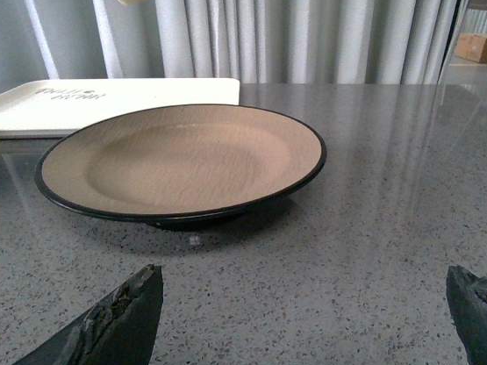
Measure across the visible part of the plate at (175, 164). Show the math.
Actual span ≈ 20.9 cm
Opposite edges: (36, 182), (323, 146)
Span in the image = √((323 - 36)² + (182 - 146)²) = 289 px
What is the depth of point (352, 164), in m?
0.375
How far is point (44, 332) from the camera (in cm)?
18.6
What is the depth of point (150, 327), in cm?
9.2
